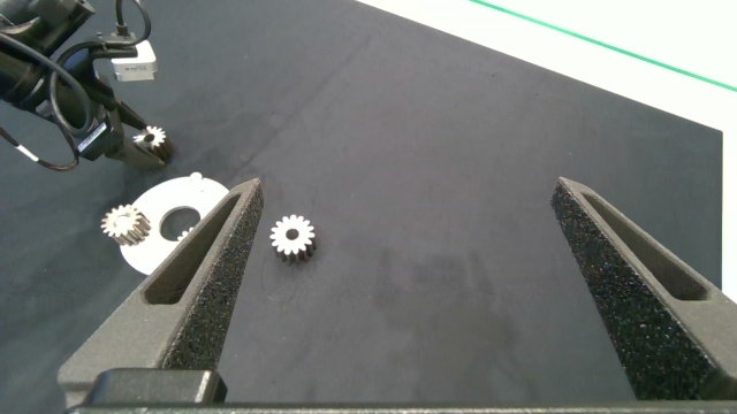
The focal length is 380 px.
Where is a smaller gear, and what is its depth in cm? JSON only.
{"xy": [127, 225], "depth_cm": 41.8}
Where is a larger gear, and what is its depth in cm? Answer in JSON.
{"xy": [150, 139], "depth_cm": 49.8}
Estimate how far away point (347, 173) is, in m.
0.521
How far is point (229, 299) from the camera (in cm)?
9.7
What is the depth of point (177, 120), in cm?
55.5
